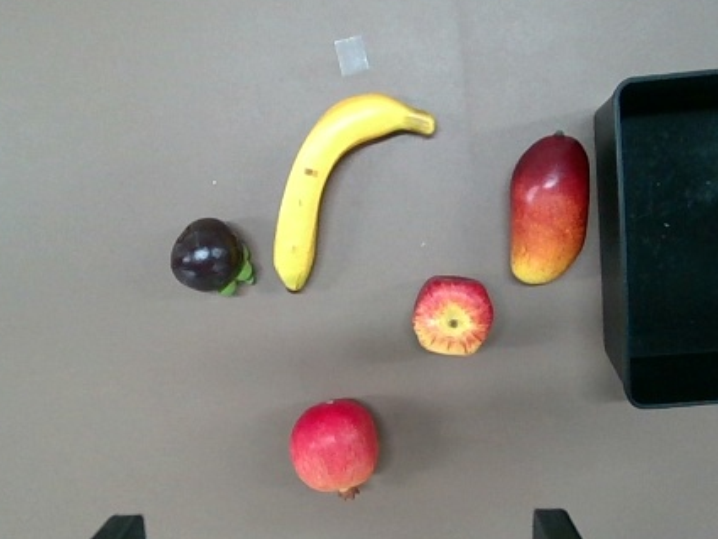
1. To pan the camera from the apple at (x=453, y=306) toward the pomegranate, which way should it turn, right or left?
left
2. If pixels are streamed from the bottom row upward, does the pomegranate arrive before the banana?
yes
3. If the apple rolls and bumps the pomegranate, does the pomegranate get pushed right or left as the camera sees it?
left
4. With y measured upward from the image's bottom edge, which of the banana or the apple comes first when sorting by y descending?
the banana
